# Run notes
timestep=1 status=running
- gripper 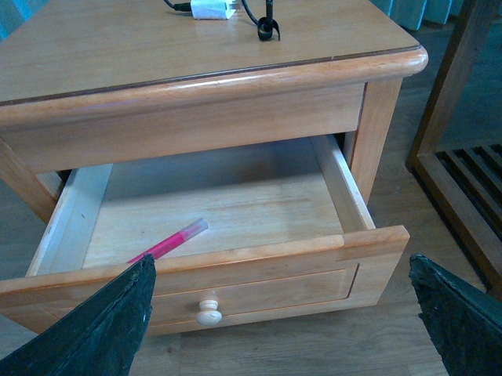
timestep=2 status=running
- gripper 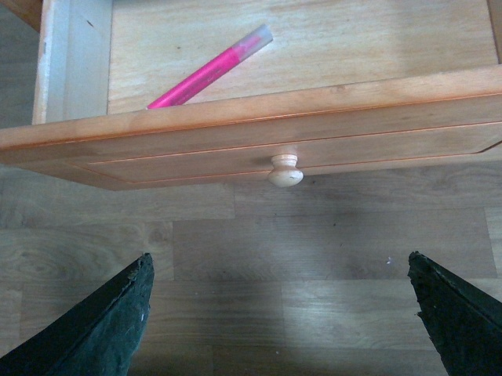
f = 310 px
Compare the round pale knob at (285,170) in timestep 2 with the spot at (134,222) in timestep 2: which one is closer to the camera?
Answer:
The round pale knob at (285,170) in timestep 2
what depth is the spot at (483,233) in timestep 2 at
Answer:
About 47.9 cm
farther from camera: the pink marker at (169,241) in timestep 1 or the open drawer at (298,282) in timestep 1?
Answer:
The pink marker
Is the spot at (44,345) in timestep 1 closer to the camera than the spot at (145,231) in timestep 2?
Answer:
Yes
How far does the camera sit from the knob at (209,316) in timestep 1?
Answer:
About 29.3 cm
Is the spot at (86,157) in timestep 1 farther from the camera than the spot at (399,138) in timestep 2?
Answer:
Yes
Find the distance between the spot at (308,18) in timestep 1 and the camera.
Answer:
About 35.3 cm
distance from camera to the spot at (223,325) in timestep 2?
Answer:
About 52.5 cm
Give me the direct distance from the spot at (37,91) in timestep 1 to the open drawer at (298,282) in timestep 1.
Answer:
About 30.6 cm
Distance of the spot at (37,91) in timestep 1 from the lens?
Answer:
About 29.2 cm
